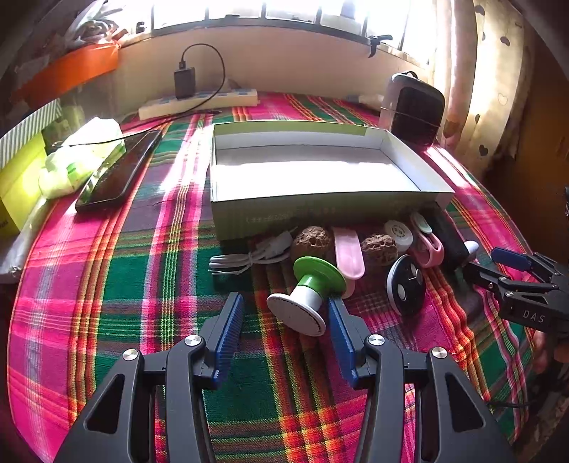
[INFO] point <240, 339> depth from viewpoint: 11 cm
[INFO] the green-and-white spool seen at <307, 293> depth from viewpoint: 11 cm
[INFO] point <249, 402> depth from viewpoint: 9 cm
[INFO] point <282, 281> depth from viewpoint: 14 cm
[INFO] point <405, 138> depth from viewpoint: 31 cm
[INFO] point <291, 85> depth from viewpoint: 48 cm
